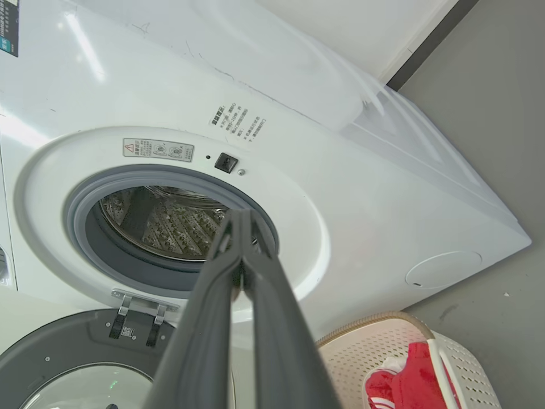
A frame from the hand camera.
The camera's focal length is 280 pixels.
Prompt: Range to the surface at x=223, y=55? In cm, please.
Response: ~26.9 centimetres

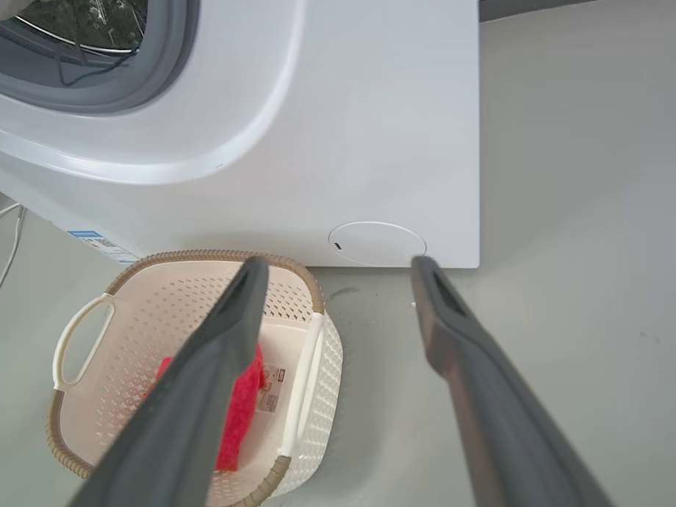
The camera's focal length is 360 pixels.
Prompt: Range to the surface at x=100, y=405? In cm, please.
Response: ~42.7 centimetres

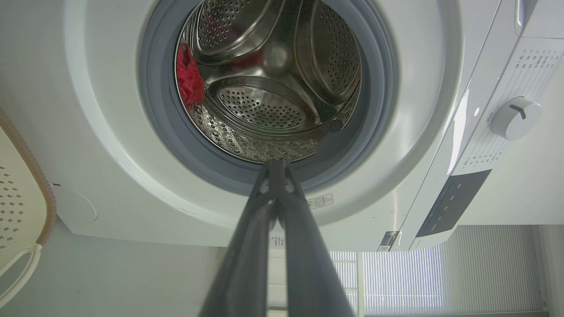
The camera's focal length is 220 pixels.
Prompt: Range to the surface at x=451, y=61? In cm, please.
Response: ~25.1 centimetres

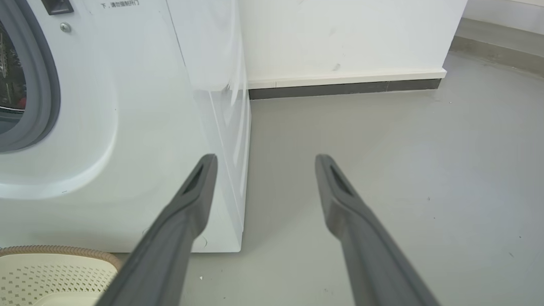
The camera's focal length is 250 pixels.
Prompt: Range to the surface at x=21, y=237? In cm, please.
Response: ~45.3 centimetres

